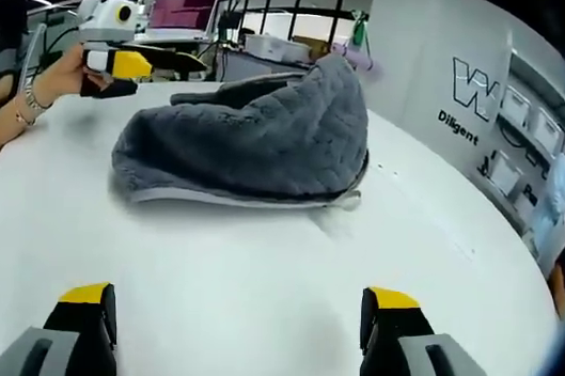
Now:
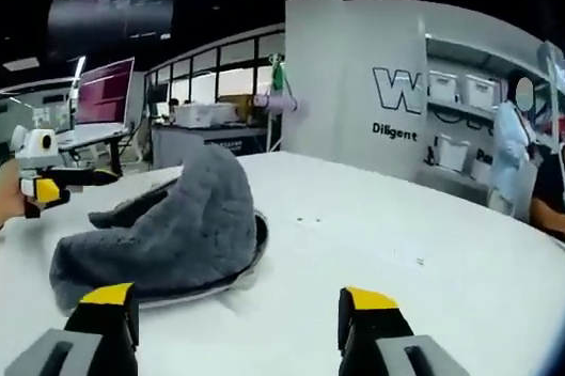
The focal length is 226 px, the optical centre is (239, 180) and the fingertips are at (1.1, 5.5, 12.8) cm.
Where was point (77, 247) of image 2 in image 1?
[164, 119]
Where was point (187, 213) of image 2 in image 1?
[314, 107]
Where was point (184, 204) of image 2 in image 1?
[314, 96]
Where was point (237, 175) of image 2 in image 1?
[357, 92]
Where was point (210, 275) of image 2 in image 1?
[312, 185]
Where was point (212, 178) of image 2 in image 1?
[339, 84]
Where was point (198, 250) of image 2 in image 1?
[306, 154]
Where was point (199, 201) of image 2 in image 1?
[324, 101]
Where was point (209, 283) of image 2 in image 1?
[309, 194]
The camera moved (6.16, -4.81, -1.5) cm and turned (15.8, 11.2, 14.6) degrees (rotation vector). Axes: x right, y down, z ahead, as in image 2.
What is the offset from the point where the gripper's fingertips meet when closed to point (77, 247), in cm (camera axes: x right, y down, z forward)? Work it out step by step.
In image 1: (164, 119)
Lens distortion: too large to triangulate
Estimated depth ≈ 17.4 cm
Right of the camera ≈ -16.0 cm
Down from the camera ≈ 6.5 cm
Offset = (right, down, depth) − fingertips = (-16.0, 6.5, 17.4) − (1.1, 5.5, 12.8) = (-17.1, 1.0, 4.6) cm
Is that point where the fingertips would close? no
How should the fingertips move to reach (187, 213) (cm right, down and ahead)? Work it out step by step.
In image 1: (314, 107)
Lens distortion: small
Without the rotation = (314, 107) rotated by (-15.8, -11.2, -14.6) degrees = (254, 163)
Disparity in x = 254 − 187 = 67 px
Pixels from centre = 254 − 239 = 15 px
Depth = (focal length × move right − pixels from centre × move ahead) ÷ disparity = (226 × 6.16 − 15 × (-1.5)) ÷ 67 = (1392.16 − (-22.5)) ÷ 67 = 1414.66 ÷ 67 = 21.1 cm
Right of the camera = (x − centre x) × depth ÷ focal length = (187 − 239) × 21.1 ÷ 226 = -4.9 cm
Down from the camera = (y − centre y) × depth ÷ focal length = (213 − 180) × 21.1 ÷ 226 = 3.1 cm
Offset = (right, down, depth) − fingertips = (-4.9, 3.1, 21.1) − (1.1, 5.5, 12.8) = (-6.0, -2.4, 8.3) cm
Is that point where the fingertips would close? no
